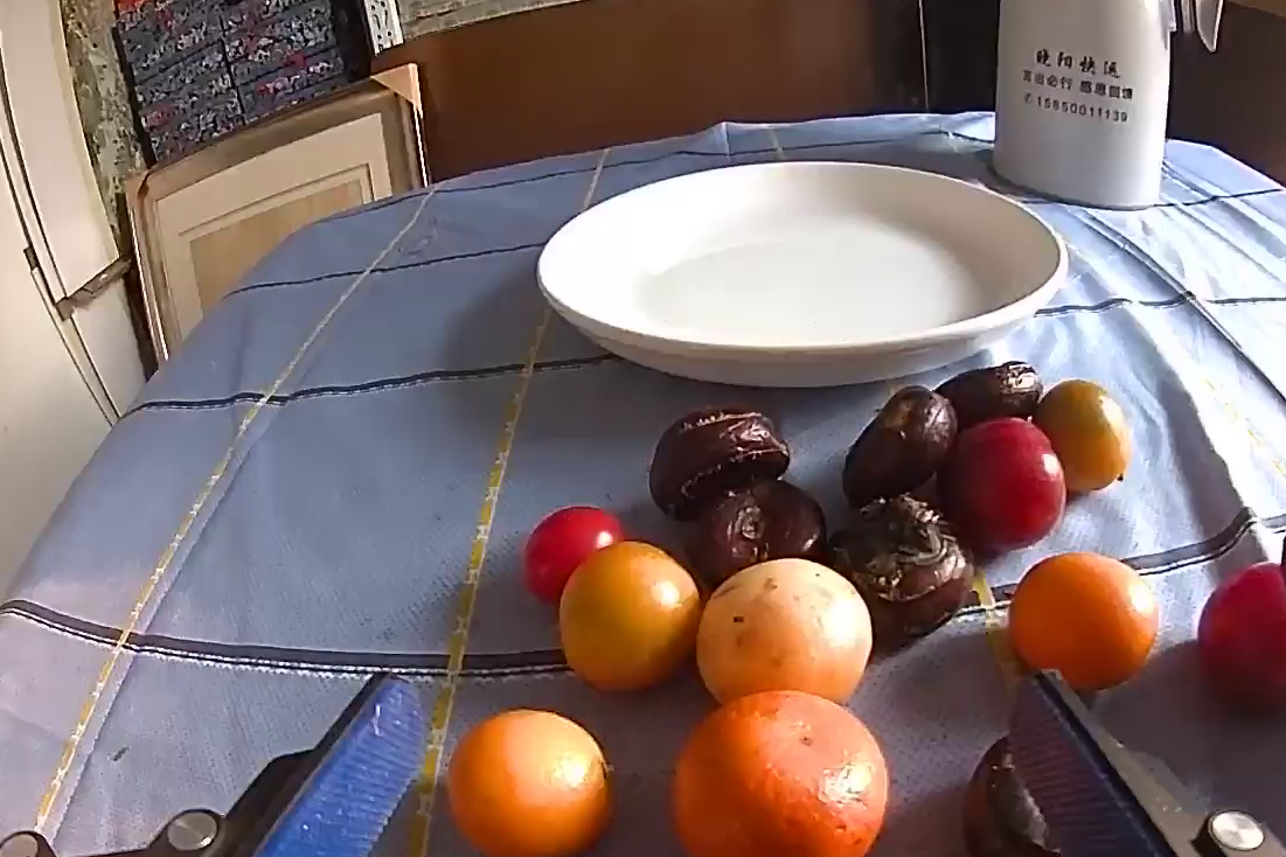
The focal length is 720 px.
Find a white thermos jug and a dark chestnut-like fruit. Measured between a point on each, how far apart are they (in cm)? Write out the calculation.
White thermos jug: at (1084, 30), depth: about 37.4 cm
Dark chestnut-like fruit: at (714, 452), depth: about 21.4 cm
Offset across the image: about 39.4 cm
Depth offset = 37.4 - 21.4 = 16.0 cm
Straight-line distance = sqrt(offset across the image^2 + depth offset^2) = sqrt(39.4^2 + 16.0^2) = 42.5 cm
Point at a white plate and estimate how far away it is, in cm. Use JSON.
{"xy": [792, 272], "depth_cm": 36.7}
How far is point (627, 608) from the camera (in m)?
0.171
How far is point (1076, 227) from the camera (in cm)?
41.5
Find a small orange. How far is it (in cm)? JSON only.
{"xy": [1084, 615], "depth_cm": 15.7}
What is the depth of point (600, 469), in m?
0.262
